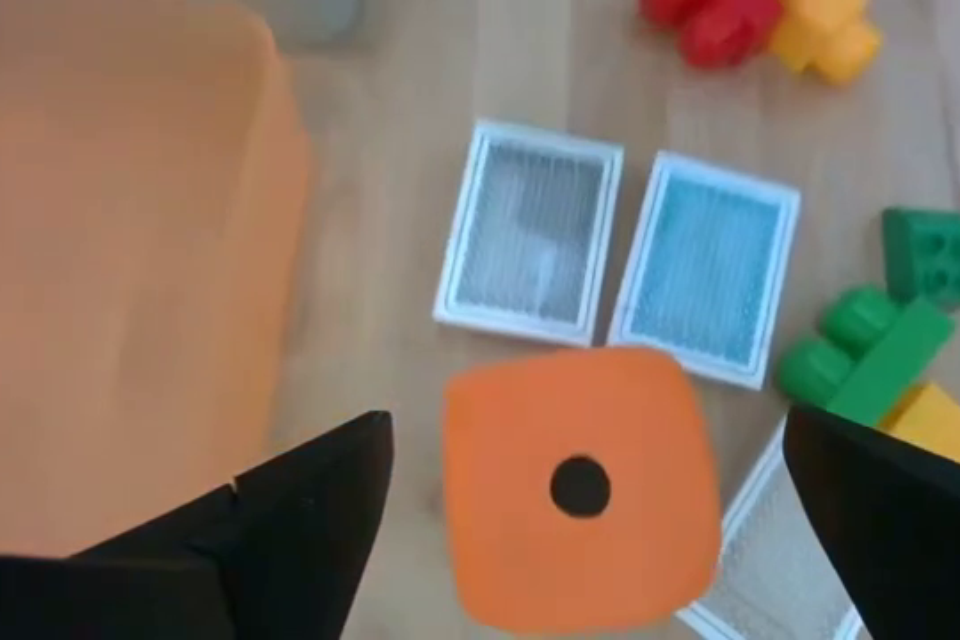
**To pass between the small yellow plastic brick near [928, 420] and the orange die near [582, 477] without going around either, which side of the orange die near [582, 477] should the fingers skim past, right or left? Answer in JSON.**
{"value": "right"}

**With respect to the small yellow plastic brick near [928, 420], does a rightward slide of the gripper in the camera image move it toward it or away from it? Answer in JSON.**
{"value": "toward it"}

